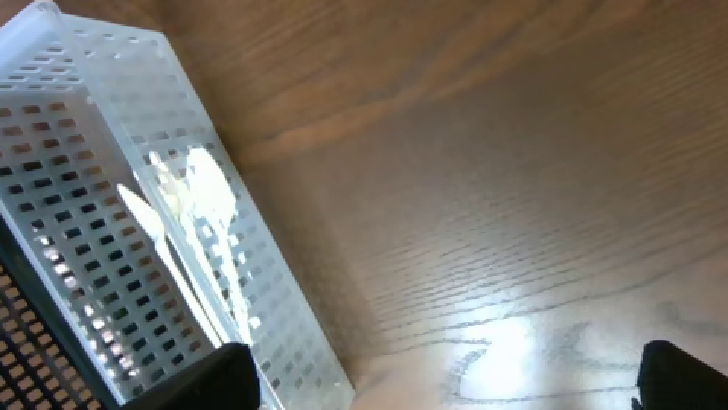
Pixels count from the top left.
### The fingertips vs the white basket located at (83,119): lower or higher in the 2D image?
lower

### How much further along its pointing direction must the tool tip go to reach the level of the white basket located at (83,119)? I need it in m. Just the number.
0.302

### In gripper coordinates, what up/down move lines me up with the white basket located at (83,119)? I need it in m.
down by 0.031

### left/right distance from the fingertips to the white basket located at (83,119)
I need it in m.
left by 0.281

